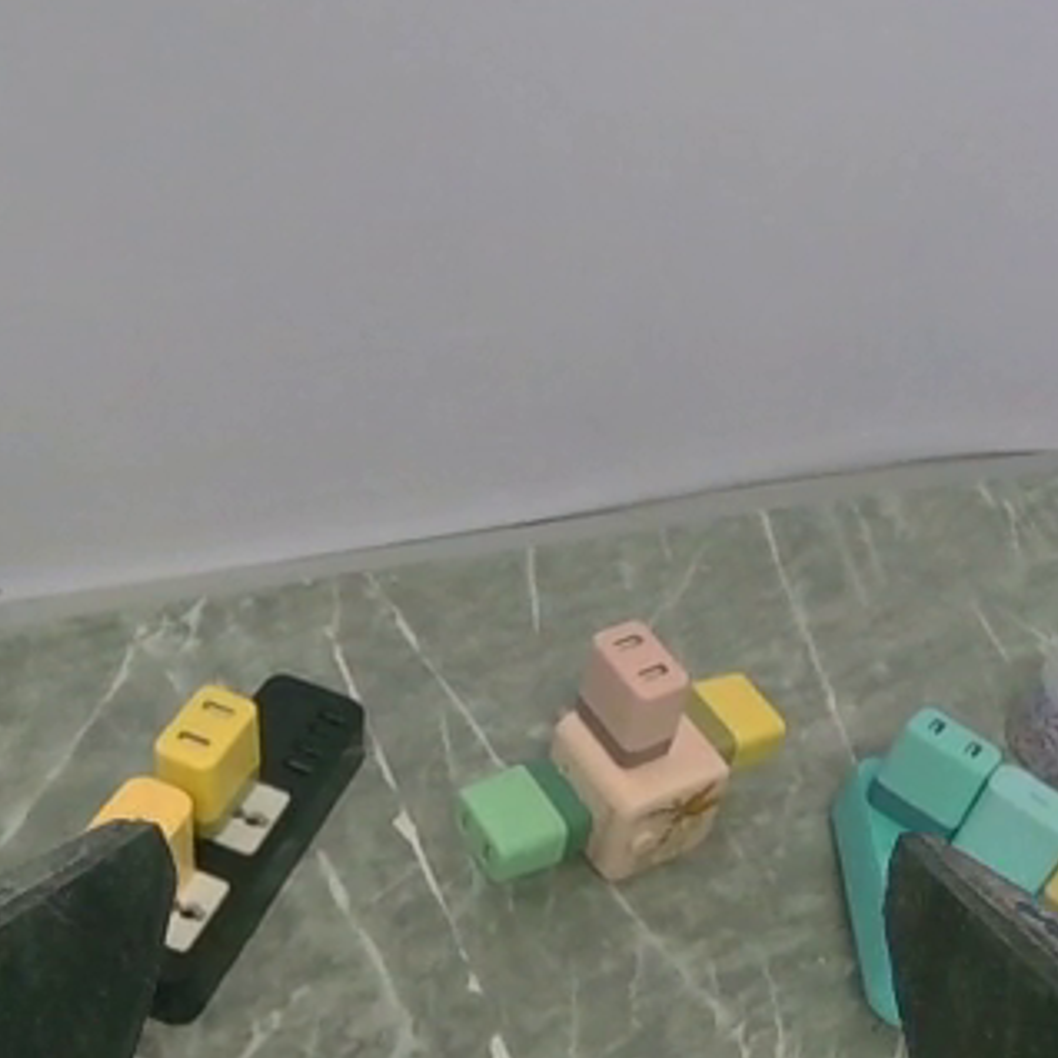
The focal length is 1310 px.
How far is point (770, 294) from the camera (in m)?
0.682
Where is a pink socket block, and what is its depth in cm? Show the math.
Pixel: (657, 806)
Endpoints: (584, 800), (715, 752)
Apparent span = sqrt((715 - 584)^2 + (800 - 752)^2) = 140 px
Physical span ≈ 6.0 cm
Distance from the camera = focal length * physical span / apparent span = 1310 * 6.0 / 140 = 56.1 cm
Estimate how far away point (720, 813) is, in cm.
60.8
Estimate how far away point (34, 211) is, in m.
0.501
